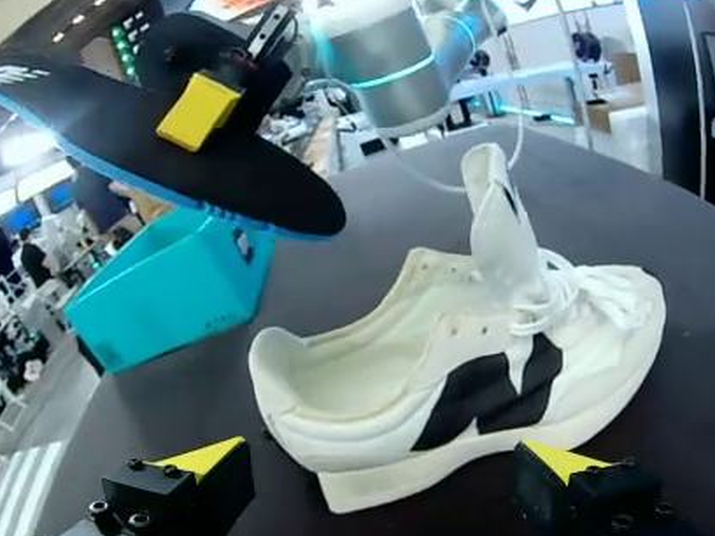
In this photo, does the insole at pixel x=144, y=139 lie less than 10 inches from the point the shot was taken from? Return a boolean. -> true
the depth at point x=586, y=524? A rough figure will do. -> about 2 inches
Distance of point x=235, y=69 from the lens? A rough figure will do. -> about 8 inches
